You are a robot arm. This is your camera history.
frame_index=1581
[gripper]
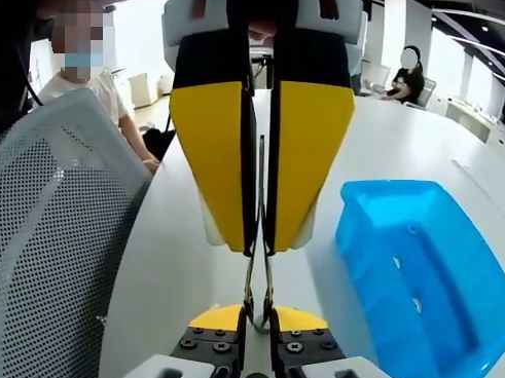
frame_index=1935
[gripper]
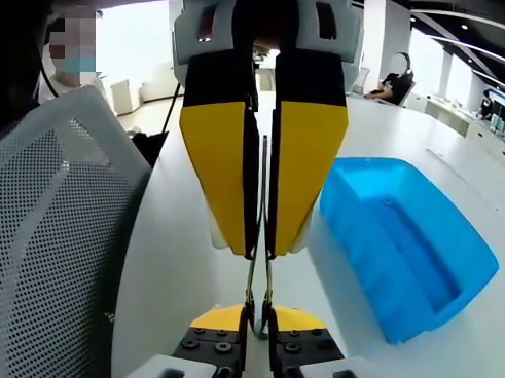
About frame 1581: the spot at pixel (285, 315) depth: 8.7 cm
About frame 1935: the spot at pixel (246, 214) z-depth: 6.3 cm
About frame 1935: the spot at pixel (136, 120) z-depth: 296.5 cm
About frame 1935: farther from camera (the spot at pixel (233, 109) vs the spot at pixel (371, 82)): The spot at pixel (371, 82)
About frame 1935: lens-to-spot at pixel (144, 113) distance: 325.1 cm
